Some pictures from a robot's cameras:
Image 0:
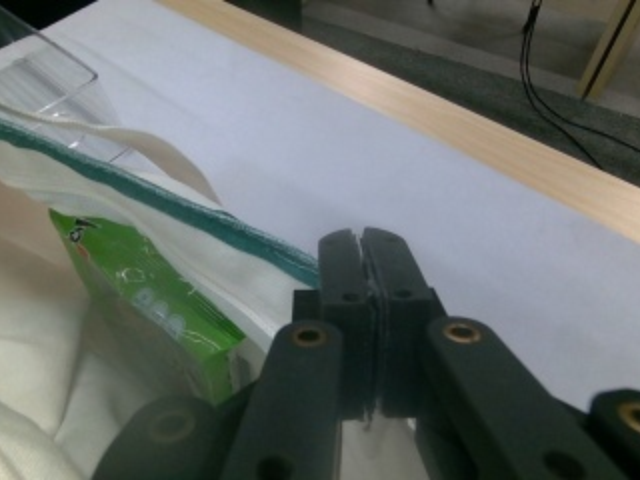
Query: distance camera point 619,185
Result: 0.367 meters.
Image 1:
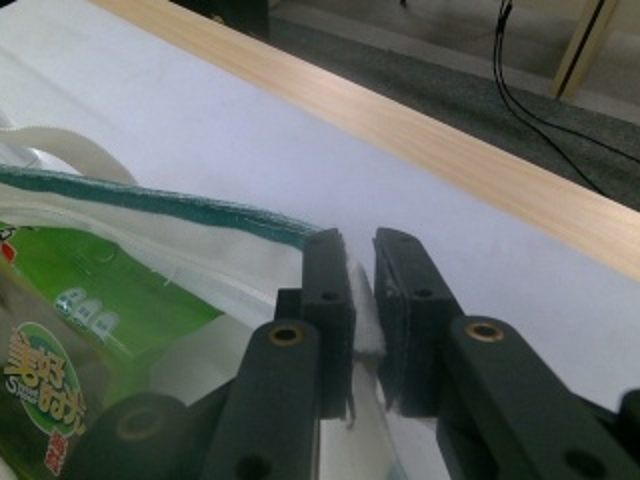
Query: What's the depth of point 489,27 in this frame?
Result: 1.647 meters.
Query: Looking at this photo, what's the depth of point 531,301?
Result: 0.261 meters.
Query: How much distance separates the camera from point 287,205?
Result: 0.317 meters.
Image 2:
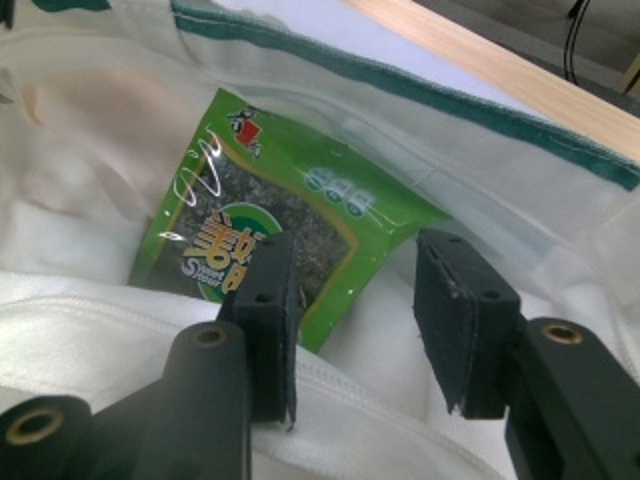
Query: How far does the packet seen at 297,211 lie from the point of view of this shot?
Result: 0.177 meters.
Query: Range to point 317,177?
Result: 0.172 meters.
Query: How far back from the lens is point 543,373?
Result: 0.062 meters.
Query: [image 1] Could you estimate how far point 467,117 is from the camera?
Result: 1.395 meters.
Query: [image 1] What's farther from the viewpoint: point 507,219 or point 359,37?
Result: Point 359,37.
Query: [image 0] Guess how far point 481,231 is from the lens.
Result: 0.329 meters.
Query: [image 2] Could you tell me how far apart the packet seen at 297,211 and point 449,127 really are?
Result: 0.067 meters.
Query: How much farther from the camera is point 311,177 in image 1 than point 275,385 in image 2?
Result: 0.256 meters.
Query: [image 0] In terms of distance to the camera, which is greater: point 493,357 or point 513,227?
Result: Point 513,227.
